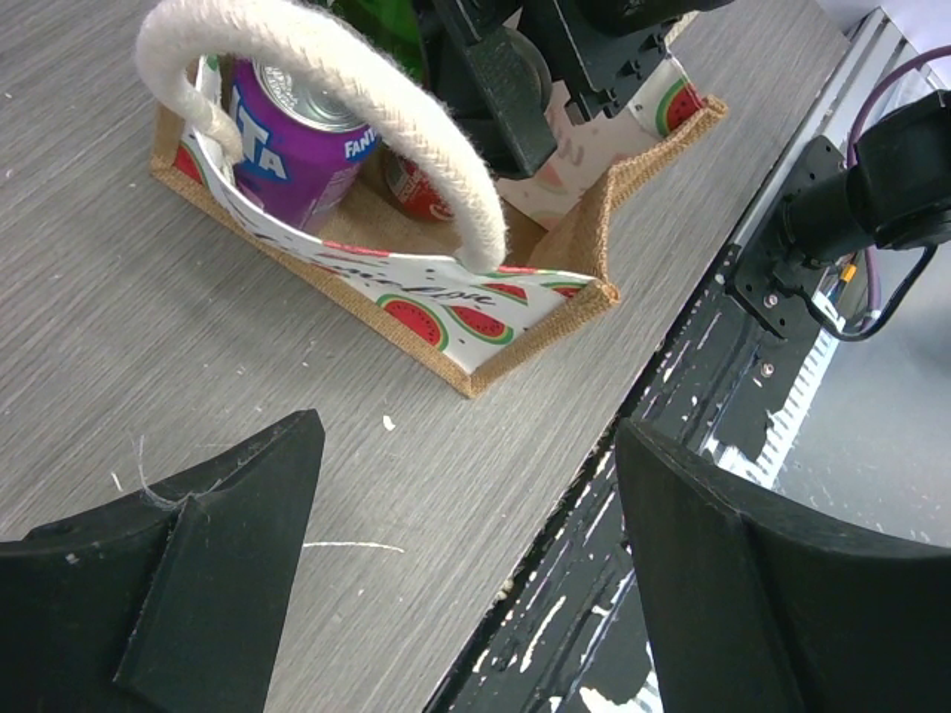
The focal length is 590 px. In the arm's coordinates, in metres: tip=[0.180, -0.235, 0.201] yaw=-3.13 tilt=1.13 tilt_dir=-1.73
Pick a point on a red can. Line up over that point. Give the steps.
Red can: at (407, 181)
Where the gripper would land: (349, 458)
Gap right in the image: about 0.017 m
Gap up in the image: about 0.153 m
Image right, in the arm's axes = (cos(yaw), sin(yaw)) = (cos(-3.13), sin(-3.13)) = (-1.000, -0.012)
Image up, in the arm's axes = (-sin(yaw), cos(yaw)) = (0.012, -1.000)
Move = gap right * image right + gap up * image up = 0.017 * (-1.000, -0.012) + 0.153 * (0.012, -1.000) = (-0.015, -0.153) m
New position = tip + move = (0.180, -0.235) + (-0.015, -0.153) = (0.165, -0.388) m
Length of the move = sqrt((-0.015)^2 + (-0.153)^2) = 0.154 m
Lined up before the move (within 0.02 m)? 0.154 >= 0.02, so no
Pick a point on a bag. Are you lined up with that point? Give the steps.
Bag: at (473, 323)
Where the gripper would land: (349, 458)
Gap right in the image: about 0.044 m
Gap up in the image: about 0.063 m
Image right, in the arm's axes = (cos(yaw), sin(yaw)) = (cos(-3.13), sin(-3.13)) = (-1.000, -0.012)
Image up, in the arm's axes = (-sin(yaw), cos(yaw)) = (0.012, -1.000)
Move = gap right * image right + gap up * image up = 0.044 * (-1.000, -0.012) + 0.063 * (0.012, -1.000) = (-0.043, -0.064) m
New position = tip + move = (0.180, -0.235) + (-0.043, -0.064) = (0.137, -0.299) m
Length of the move = sqrt((-0.043)^2 + (-0.064)^2) = 0.077 m
Lined up (within 0.02 m)? 0.077 >= 0.02, so no
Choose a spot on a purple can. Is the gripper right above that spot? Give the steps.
Purple can: at (308, 144)
Where the gripper would land: (349, 458)
Gap right in the image: about -0.042 m
Gap up in the image: about 0.119 m
Image right, in the arm's axes = (cos(yaw), sin(yaw)) = (cos(-3.13), sin(-3.13)) = (-1.000, -0.012)
Image up, in the arm's axes = (-sin(yaw), cos(yaw)) = (0.012, -1.000)
Move = gap right * image right + gap up * image up = -0.042 * (-1.000, -0.012) + 0.119 * (0.012, -1.000) = (0.043, -0.118) m
New position = tip + move = (0.180, -0.235) + (0.043, -0.118) = (0.223, -0.353) m
Length of the move = sqrt(0.043^2 + (-0.118)^2) = 0.126 m
Lined up (within 0.02 m)? 0.126 >= 0.02, so no
